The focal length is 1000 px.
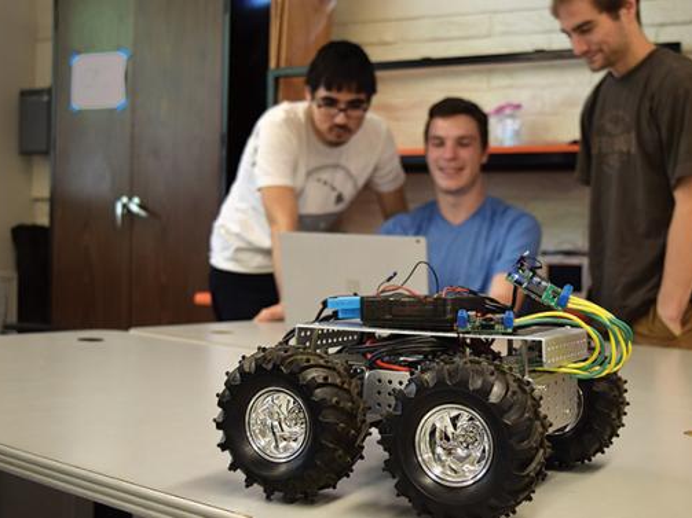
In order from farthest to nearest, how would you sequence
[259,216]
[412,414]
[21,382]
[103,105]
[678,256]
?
1. [103,105]
2. [259,216]
3. [678,256]
4. [21,382]
5. [412,414]

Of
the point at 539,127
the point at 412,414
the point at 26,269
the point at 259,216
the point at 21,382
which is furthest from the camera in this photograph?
the point at 26,269

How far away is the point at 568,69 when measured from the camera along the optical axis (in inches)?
123

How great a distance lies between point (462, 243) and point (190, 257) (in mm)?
1505

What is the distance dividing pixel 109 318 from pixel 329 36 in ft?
4.45

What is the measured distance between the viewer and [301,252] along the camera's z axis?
1.91 m

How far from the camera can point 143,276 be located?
373cm

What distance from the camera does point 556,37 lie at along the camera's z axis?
3211 millimetres

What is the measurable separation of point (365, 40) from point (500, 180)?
755 millimetres

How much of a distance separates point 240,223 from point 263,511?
1947mm

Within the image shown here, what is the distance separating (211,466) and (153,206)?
2855 mm

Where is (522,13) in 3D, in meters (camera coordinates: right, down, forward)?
(0.58, -0.81, 3.28)

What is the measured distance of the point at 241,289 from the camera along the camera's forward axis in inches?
106

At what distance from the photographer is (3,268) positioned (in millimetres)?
4671

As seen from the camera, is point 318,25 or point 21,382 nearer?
point 21,382

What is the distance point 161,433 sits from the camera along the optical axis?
1.08 meters

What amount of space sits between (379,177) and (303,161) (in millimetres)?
287

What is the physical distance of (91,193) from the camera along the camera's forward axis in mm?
3908

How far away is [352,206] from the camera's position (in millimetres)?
3590

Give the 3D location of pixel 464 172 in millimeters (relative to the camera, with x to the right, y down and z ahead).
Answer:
(279, -204, 2356)

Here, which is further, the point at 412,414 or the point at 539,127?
the point at 539,127

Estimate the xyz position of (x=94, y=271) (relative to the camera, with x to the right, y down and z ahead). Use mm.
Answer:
(-973, 48, 3887)
